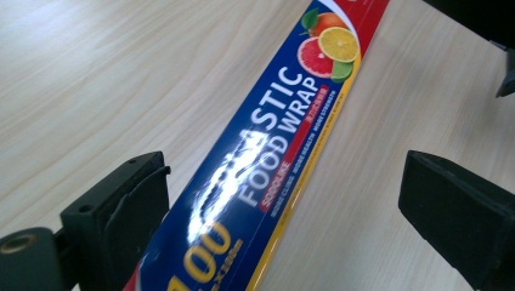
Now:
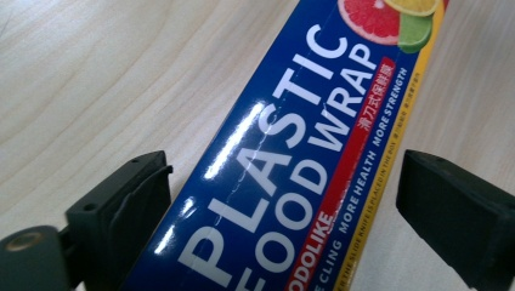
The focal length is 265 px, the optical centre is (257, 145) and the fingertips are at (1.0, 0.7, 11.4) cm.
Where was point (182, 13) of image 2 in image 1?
[203, 57]
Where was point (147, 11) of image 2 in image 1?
[180, 55]
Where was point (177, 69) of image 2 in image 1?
[200, 92]
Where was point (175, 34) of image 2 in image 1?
[198, 70]
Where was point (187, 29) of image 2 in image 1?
[206, 67]
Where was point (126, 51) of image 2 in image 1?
[167, 81]
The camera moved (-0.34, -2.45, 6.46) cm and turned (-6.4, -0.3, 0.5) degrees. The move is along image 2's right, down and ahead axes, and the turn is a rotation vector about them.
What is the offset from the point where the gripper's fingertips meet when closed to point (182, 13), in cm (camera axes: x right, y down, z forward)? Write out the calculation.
Same point in image 1: (203, 57)
Lens distortion: small
With the camera's turn undone = (203, 57) rotated by (6.4, 0.3, -0.5) degrees = (201, 23)
Disparity in x = 201 - 182 = 19 px
Pixels from centre = 201 - 257 = -56 px
Depth = (focal length * move right - pixels from centre * move ahead) / disparity = (265 * (-0.34) - (-56) * 6.46) / 19 = (-90.1 - (-361.76)) / 19 = 271.66 / 19 = 14.3 cm
Right of the camera = (x - centre x) * depth / focal length = (182 - 257) * 14.3 / 265 = -4.0 cm
Down from the camera = (y - centre y) * depth / focal length = (13 - 145) * 14.3 / 265 = -7.1 cm
Offset = (right, down, depth) - fingertips = (-4.0, -7.1, 14.3) - (1.0, 0.7, 11.4) = (-5.0, -7.8, 2.9) cm
Would the fingertips close on that exact spot? no
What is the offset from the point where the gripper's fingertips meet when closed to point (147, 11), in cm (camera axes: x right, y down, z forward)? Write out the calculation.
Same point in image 1: (180, 55)
Lens distortion: small
With the camera's turn undone = (180, 55) rotated by (6.4, 0.3, -0.5) degrees = (177, 21)
Disparity in x = 177 - 147 = 30 px
Pixels from centre = 177 - 257 = -80 px
Depth = (focal length * move right - pixels from centre * move ahead) / disparity = (265 * (-0.34) - (-80) * 6.46) / 30 = (-90.1 - (-516.8)) / 30 = 426.7 / 30 = 14.2 cm
Right of the camera: about -6.0 cm
Down from the camera: about -7.3 cm
Offset = (right, down, depth) - fingertips = (-6.0, -7.3, 14.2) - (1.0, 0.7, 11.4) = (-7.0, -8.0, 2.8) cm
Would the fingertips close on that exact spot? no
